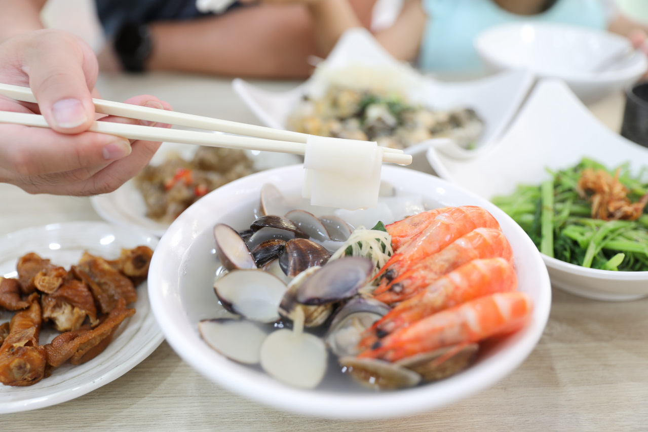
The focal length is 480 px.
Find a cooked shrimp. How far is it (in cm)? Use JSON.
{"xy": [457, 326], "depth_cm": 21.1}
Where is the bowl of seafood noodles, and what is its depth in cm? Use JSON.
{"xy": [346, 285], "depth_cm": 23.5}
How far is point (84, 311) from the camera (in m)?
0.31
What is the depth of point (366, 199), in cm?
28.9
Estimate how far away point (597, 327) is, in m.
0.34
